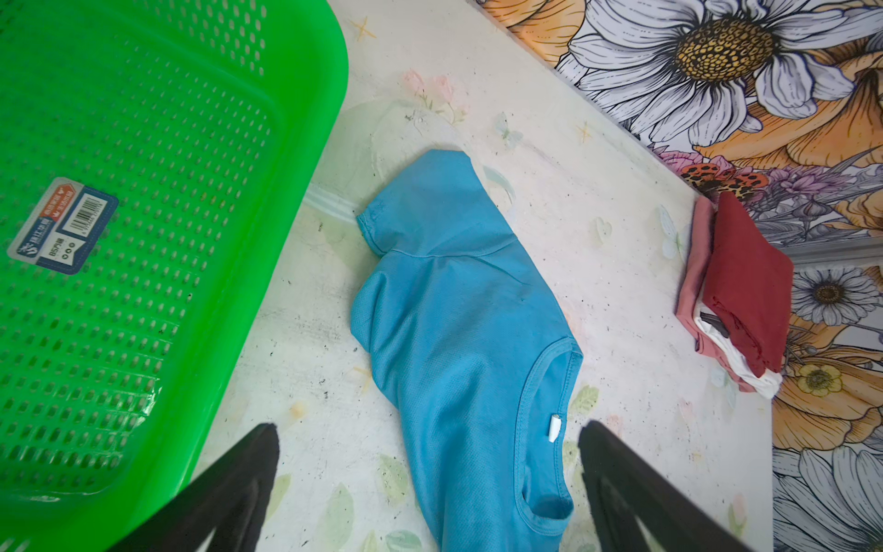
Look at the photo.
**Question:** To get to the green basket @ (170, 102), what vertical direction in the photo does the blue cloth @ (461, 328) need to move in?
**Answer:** up

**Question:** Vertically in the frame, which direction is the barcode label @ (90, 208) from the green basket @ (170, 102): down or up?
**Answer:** down

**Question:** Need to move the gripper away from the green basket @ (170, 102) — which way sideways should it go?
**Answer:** right

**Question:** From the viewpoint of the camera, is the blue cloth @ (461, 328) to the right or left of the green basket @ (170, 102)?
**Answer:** right

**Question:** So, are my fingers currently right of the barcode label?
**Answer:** Yep

